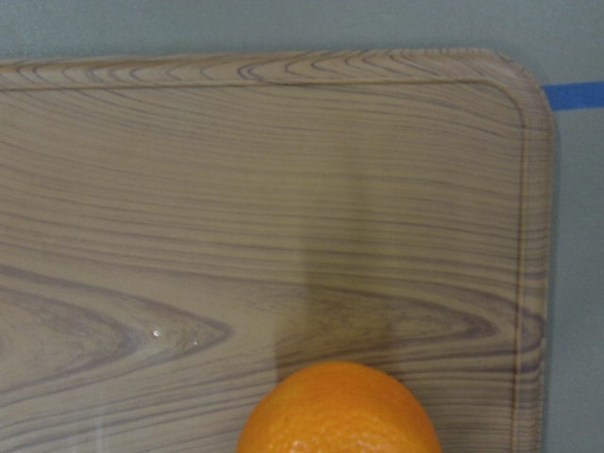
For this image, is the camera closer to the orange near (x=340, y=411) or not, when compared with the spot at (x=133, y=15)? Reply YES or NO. YES
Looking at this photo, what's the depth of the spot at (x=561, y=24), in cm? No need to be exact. 17cm
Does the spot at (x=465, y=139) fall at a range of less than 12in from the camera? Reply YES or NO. YES
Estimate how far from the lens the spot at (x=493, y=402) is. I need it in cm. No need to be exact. 17cm
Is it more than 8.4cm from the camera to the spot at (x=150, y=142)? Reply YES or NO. YES
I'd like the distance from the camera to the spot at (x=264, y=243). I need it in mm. 171mm
